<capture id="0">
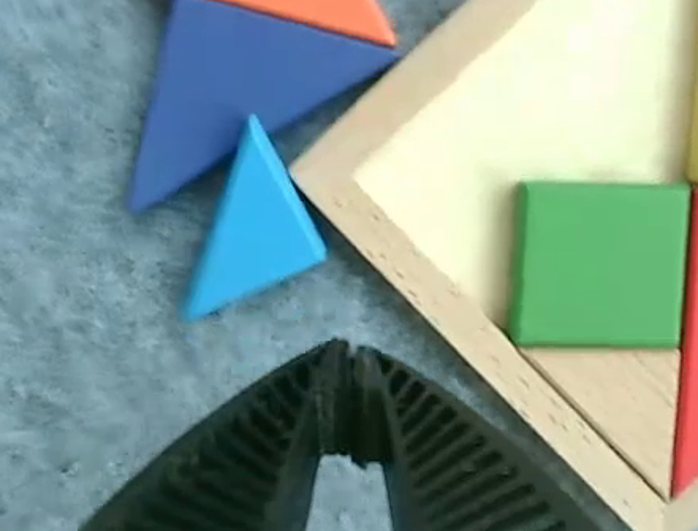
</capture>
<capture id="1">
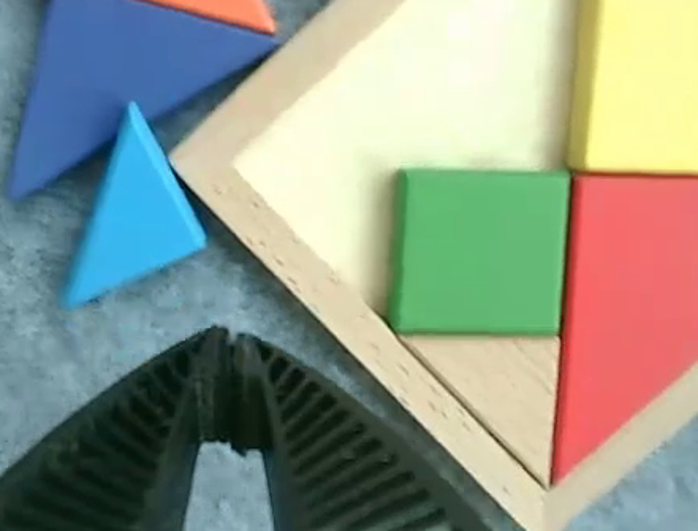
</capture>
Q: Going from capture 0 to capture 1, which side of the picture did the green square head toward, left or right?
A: left
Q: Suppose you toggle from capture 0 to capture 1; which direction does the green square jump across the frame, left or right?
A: left
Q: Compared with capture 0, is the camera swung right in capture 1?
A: yes
